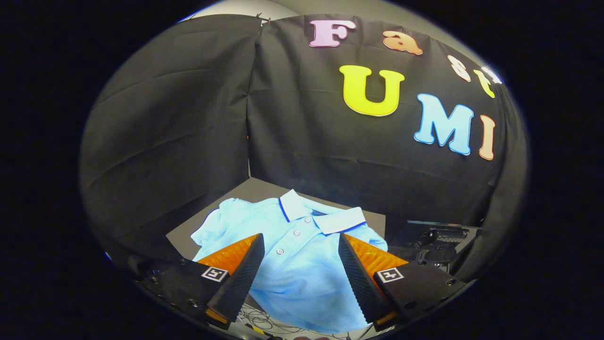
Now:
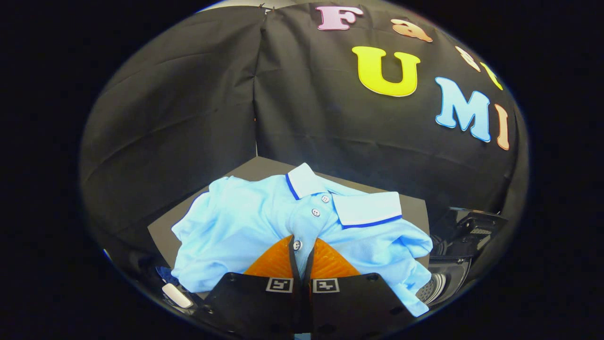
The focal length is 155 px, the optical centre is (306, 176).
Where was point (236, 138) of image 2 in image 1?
[230, 154]
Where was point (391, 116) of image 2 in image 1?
[372, 135]
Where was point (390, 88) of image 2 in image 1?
[372, 108]
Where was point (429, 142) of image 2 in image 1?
[407, 158]
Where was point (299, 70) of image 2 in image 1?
[289, 91]
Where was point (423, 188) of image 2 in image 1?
[401, 199]
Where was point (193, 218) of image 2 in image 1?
[208, 229]
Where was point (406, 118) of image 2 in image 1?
[386, 136]
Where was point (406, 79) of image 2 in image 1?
[387, 98]
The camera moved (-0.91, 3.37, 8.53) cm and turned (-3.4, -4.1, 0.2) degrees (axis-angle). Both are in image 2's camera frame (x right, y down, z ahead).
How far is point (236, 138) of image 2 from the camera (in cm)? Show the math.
Same point in image 1: (230, 154)
Lens distortion: too large to triangulate
Depth by eye ≈ 64.9 cm
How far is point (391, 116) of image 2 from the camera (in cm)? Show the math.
Same point in image 1: (372, 135)
Lens distortion: too large to triangulate
Depth by eye ≈ 57.4 cm
